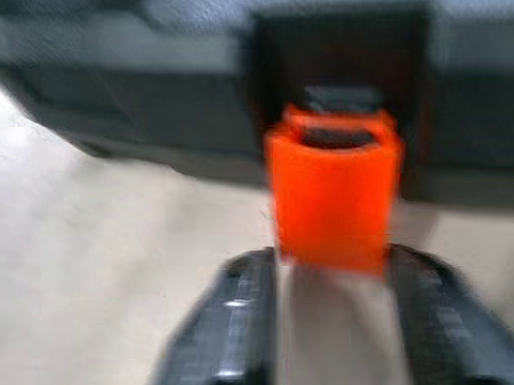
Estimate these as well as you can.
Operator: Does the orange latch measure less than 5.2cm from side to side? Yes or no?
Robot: yes
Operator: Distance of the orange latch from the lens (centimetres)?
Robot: roughly 7.9cm
